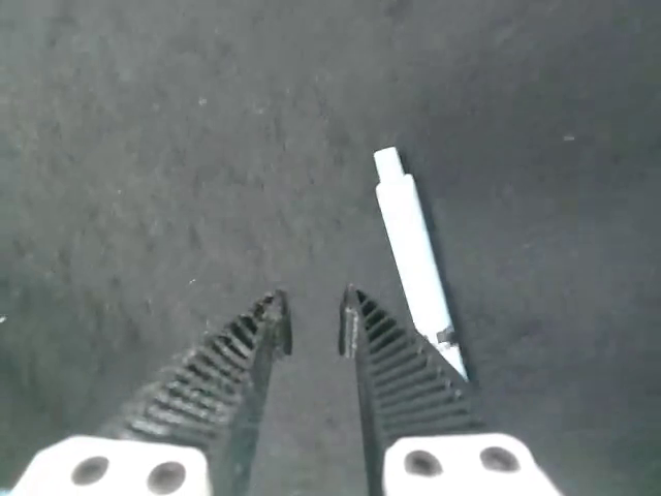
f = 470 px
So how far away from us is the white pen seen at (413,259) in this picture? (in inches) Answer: 6.2
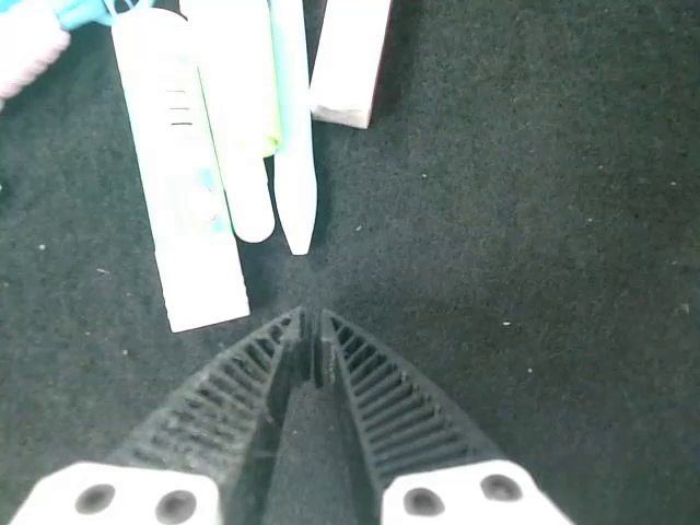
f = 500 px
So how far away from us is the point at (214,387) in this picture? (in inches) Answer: 3.8
